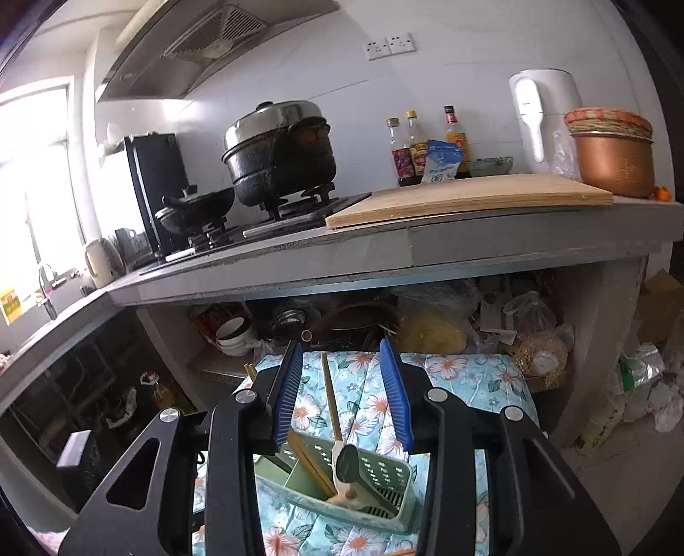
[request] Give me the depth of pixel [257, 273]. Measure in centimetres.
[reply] 45.8cm
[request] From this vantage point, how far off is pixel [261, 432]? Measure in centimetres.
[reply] 6.6cm
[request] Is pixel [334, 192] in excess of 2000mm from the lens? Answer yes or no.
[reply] no
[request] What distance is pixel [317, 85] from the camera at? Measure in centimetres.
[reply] 76.2cm
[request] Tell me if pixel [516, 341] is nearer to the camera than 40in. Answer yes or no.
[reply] yes
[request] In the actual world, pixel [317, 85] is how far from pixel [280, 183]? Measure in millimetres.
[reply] 555mm
